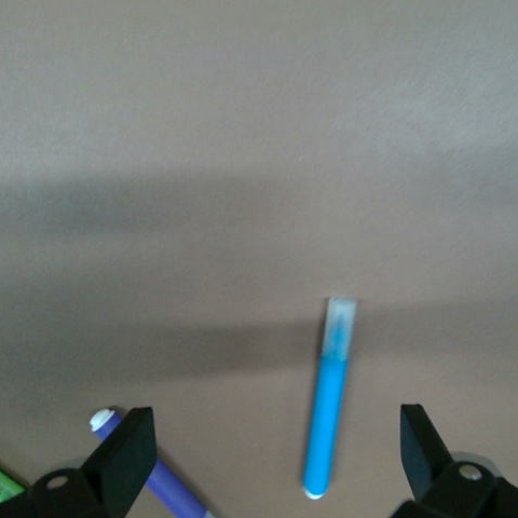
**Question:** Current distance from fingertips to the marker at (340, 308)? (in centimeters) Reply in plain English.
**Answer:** The Euclidean distance from the gripper fingertips to the marker at (340, 308) is 9.2 centimetres.

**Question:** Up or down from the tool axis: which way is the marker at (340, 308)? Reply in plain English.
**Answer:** For pointing at the marker at (340, 308), the required vertical shift in the tool frame is up.

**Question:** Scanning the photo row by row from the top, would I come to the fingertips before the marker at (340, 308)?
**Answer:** No.

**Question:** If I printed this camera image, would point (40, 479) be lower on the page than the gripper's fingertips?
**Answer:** Yes.

